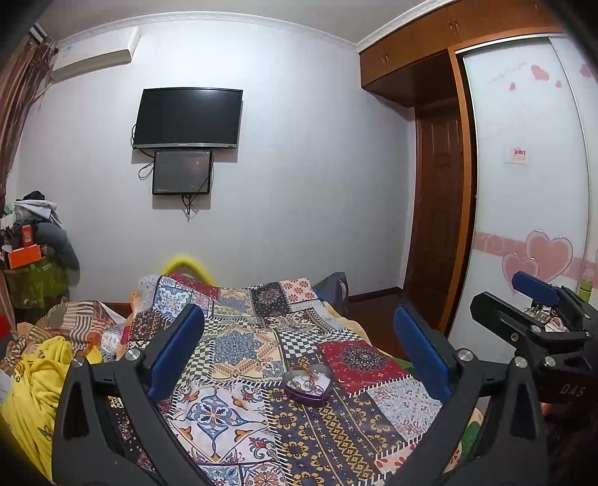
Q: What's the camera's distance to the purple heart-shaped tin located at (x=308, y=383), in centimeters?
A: Maybe 39 cm.
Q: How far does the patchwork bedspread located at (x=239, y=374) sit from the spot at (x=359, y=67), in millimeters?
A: About 2411 mm.
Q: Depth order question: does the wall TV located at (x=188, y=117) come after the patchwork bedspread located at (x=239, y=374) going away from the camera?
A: Yes
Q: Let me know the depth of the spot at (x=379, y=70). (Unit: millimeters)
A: 1463 mm.
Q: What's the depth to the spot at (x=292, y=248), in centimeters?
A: I'd estimate 176 cm.
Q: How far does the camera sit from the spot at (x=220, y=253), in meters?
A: Maybe 1.55 m.
